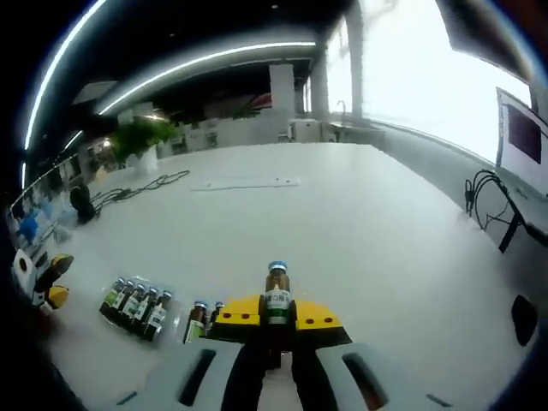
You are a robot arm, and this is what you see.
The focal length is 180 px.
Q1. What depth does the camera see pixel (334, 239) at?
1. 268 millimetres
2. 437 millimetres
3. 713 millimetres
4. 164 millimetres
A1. 1. 268 millimetres

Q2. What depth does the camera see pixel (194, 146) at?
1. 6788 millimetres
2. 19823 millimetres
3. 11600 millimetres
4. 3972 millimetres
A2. 4. 3972 millimetres

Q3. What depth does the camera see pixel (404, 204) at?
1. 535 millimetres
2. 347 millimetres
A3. 2. 347 millimetres

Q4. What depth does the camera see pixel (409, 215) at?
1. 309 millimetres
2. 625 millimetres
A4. 1. 309 millimetres

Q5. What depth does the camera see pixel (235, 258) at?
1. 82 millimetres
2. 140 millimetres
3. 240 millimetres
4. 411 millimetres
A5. 3. 240 millimetres

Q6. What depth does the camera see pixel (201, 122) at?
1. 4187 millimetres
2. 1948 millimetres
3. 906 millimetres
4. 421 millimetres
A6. 1. 4187 millimetres

